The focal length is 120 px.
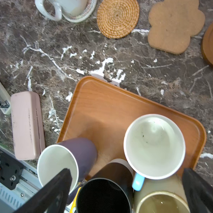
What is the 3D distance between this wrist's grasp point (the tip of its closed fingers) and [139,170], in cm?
8.5

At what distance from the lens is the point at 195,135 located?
0.218 m

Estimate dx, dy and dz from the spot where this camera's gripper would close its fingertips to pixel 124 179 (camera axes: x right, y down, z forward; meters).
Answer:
(0.016, 0.063, 0.104)

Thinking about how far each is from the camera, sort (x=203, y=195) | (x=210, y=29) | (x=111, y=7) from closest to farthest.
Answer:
(x=203, y=195) → (x=210, y=29) → (x=111, y=7)

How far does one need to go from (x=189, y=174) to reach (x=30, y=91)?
0.381 meters

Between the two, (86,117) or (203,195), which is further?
(86,117)

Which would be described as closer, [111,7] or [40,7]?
[40,7]

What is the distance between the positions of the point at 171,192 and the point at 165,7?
13.12 inches

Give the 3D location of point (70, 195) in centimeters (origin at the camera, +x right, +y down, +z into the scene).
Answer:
(-7.6, 18.1, 27.8)

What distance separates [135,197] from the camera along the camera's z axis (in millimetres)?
192

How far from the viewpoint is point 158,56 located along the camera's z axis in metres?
0.254

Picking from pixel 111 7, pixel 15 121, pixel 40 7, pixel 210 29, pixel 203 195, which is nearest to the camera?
pixel 203 195

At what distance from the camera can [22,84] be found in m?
0.391

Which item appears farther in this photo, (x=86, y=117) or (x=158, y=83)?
(x=86, y=117)

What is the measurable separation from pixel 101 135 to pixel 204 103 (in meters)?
0.238

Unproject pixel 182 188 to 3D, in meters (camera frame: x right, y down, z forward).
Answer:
(0.119, 0.121, 0.170)

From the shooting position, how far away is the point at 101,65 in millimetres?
304

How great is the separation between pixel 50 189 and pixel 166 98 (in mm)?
244

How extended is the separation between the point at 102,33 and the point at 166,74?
0.592 ft

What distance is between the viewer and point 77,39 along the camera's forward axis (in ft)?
1.084

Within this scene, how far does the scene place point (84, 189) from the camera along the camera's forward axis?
203 mm

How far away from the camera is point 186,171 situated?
7.9 cm

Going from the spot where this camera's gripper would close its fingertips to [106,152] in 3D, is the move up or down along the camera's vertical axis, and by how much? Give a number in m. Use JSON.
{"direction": "down", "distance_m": 0.053}

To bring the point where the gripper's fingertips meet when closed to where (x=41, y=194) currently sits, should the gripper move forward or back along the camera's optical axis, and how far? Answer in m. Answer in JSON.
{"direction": "back", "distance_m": 0.018}

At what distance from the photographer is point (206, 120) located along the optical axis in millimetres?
216

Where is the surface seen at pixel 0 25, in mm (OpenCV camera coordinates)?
(-318, -234, 427)

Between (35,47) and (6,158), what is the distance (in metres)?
0.306
